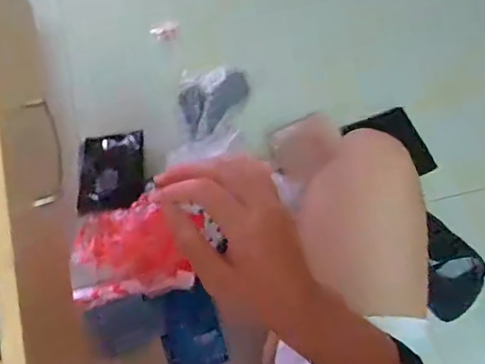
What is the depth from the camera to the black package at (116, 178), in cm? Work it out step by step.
Opposite edges: (112, 134), (112, 210)
Real span across the line of sight ≈ 13.7 cm
Apparent span = 210 - 134 = 76 px
Focal length ≈ 520 px
Depth = focal length * real span / apparent span = 520 * 13.7 / 76 = 93.7 cm
